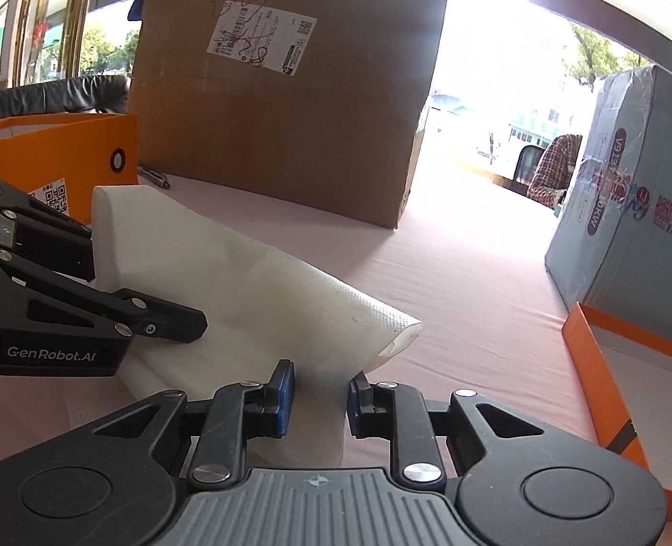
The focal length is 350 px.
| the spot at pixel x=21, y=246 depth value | 121 millimeters. |
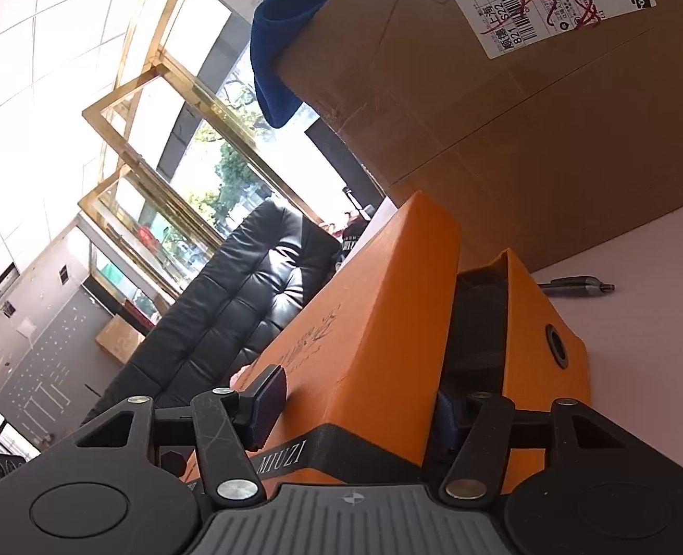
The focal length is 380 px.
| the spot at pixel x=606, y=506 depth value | 43 millimeters. |
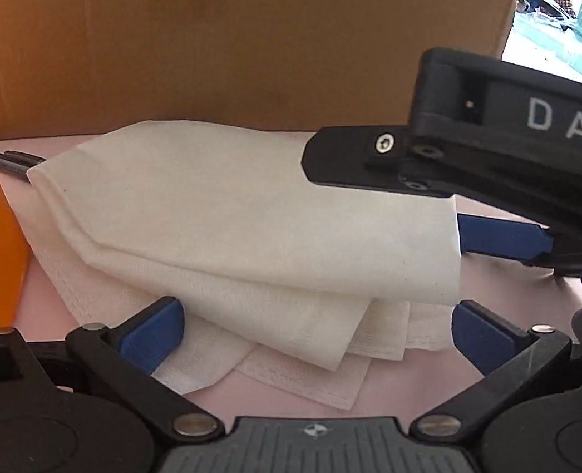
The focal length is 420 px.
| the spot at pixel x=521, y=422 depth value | 57 millimeters. |
